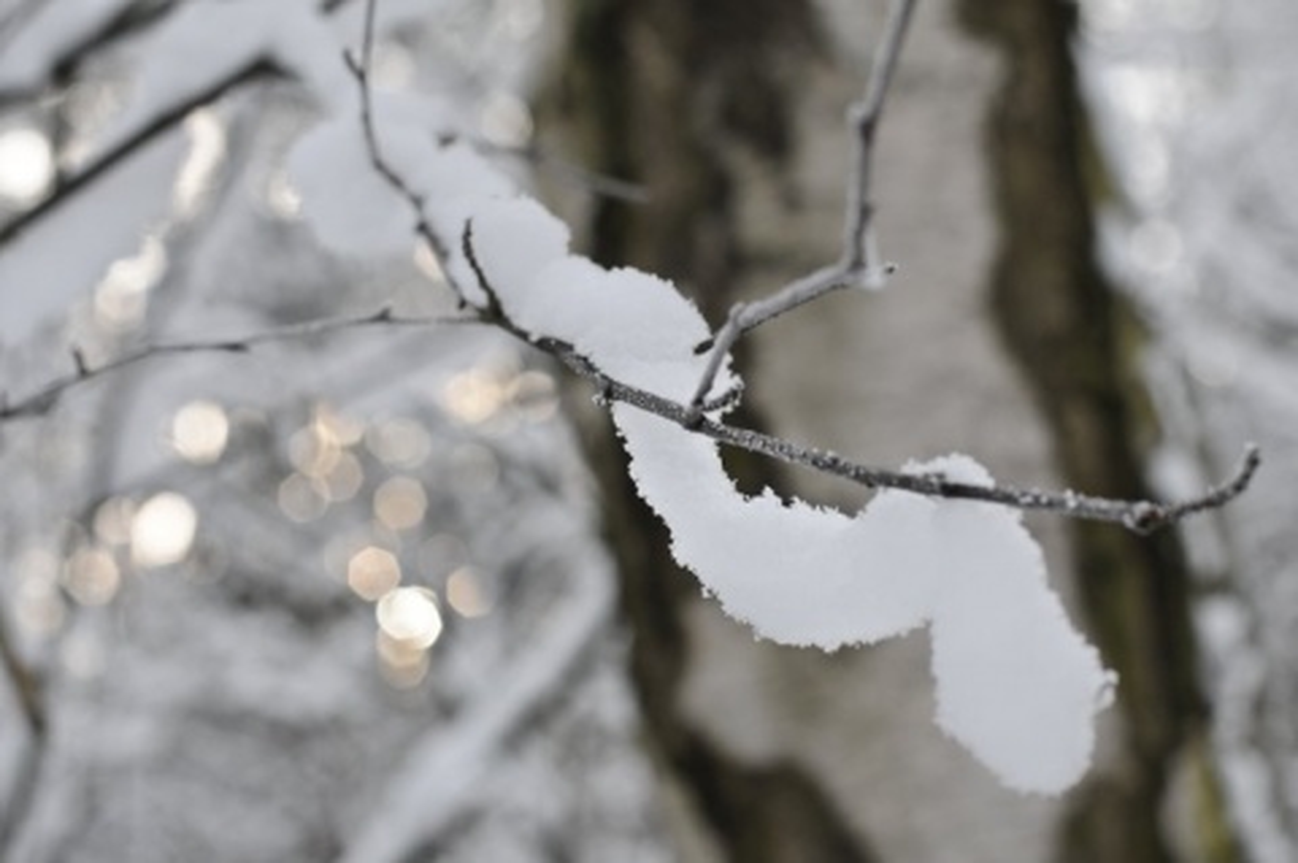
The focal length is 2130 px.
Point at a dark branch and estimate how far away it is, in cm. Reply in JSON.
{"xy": [912, 480], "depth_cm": 48.3}
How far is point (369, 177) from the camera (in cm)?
70.0
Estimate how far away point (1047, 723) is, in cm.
49.0
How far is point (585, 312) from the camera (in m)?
0.55
